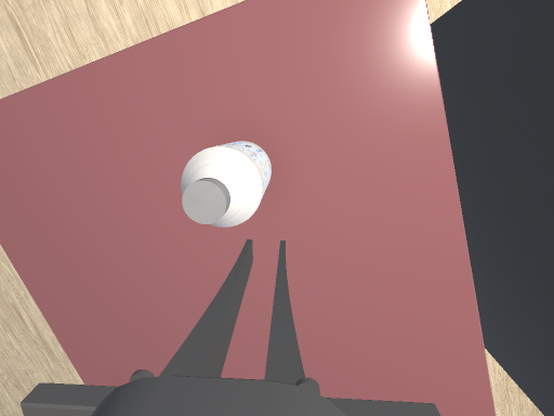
Which one's further back, the spot at (261, 1) or the bottle at pixel (235, 179)?
the spot at (261, 1)
Estimate how far the spot at (51, 352) lies from the bottle at pixel (235, 179) in the physical scene. No need to be exact.
Straight line: 169 centimeters.
For the log: distance between the spot at (275, 200) and the spot at (411, 229)? No need to be exact.
Straight line: 17 centimeters.
Which sits in front relative to the camera, the spot at (51, 352) or the spot at (287, 16)?
The spot at (287, 16), it seems.
